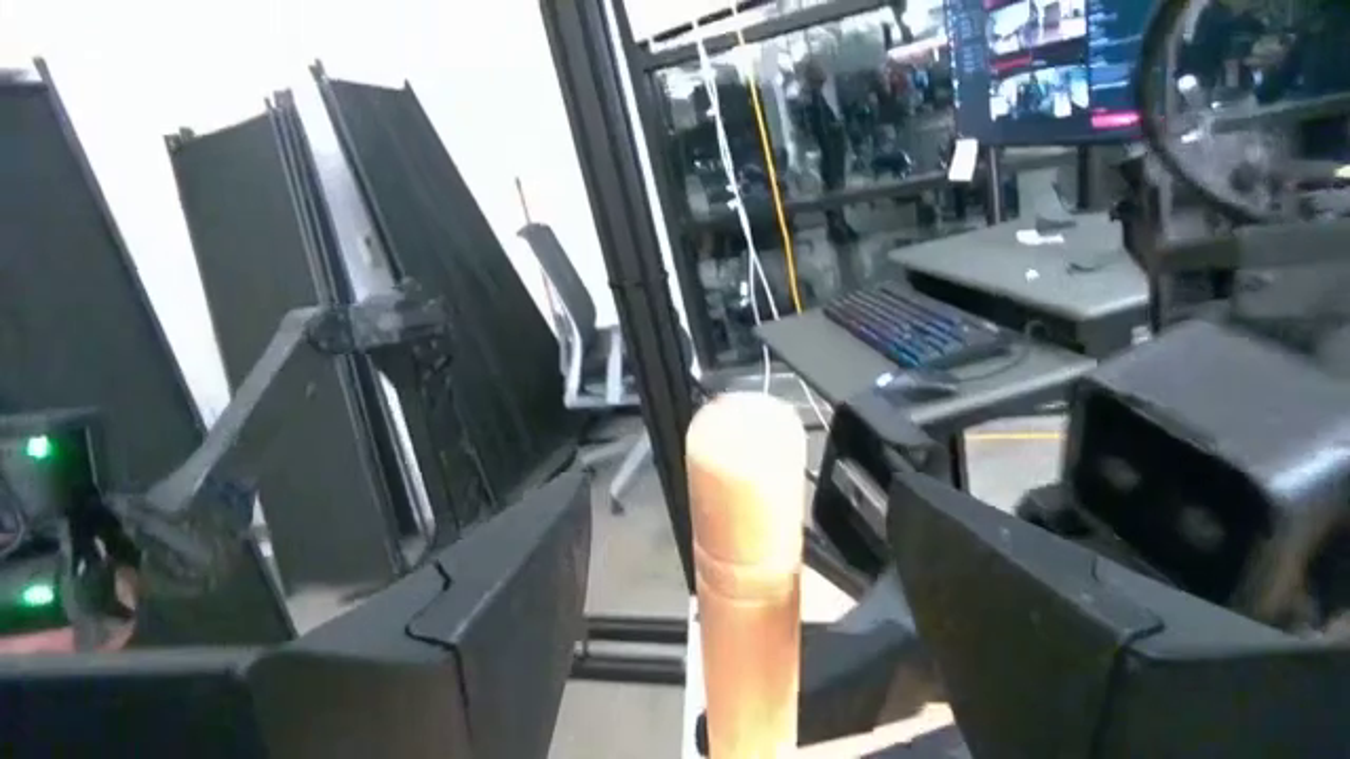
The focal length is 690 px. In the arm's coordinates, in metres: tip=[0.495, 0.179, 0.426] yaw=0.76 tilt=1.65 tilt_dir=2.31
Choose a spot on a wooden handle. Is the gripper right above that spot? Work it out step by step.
Wooden handle: at (747, 435)
Spot straight below the gripper: (779, 596)
Offset right in the picture ≈ 0.001 m
Offset up in the picture ≈ -0.008 m (measured parallel to the ground, though from here the point appears above the landing spot)
Picture right, in the arm's axes = (cos(yaw), sin(yaw)) = (cos(0.76), sin(0.76)) = (0.725, 0.689)
Picture up, in the arm's axes = (-sin(yaw), cos(yaw)) = (-0.689, 0.725)
Move = offset right · picture right + offset up · picture up = 0.001 · (0.725, 0.689) + (-0.008) · (-0.689, 0.725) = (0.006, -0.005) m
Target = tip + move = (0.495, 0.179) + (0.006, -0.005) = (0.501, 0.174) m
Length of the move = √(0.006² + (-0.005)²) = 0.008 m
Lined up (within 0.02 m)? 0.008 < 0.02, so yes
